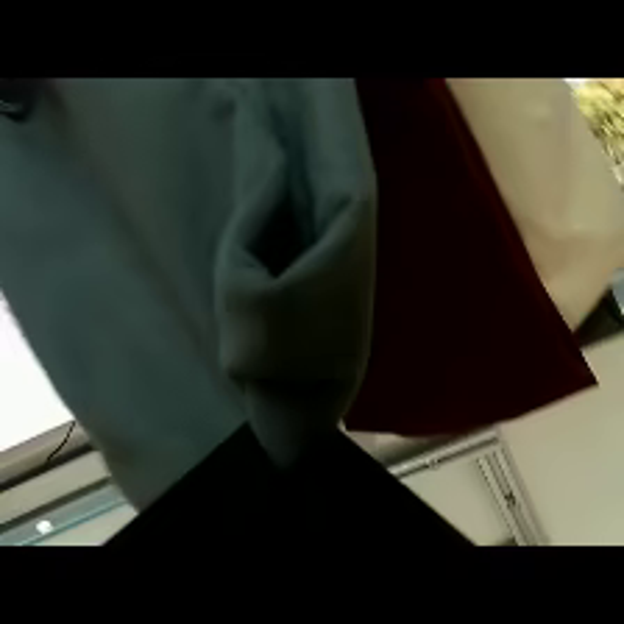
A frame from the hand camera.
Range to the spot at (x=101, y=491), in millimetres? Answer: Looking through the camera, the spot at (x=101, y=491) is about 506 mm away.
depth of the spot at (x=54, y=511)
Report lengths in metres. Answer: Looking through the camera, the spot at (x=54, y=511) is about 0.510 m away.
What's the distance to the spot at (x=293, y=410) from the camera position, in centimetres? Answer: The spot at (x=293, y=410) sits 13.2 cm from the camera.
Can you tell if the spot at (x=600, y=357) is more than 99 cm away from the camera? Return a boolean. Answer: false
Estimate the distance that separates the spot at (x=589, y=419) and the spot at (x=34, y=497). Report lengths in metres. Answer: The spot at (x=34, y=497) lies at a distance from the spot at (x=589, y=419) of about 0.437 m.
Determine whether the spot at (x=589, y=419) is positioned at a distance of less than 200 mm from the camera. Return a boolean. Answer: false
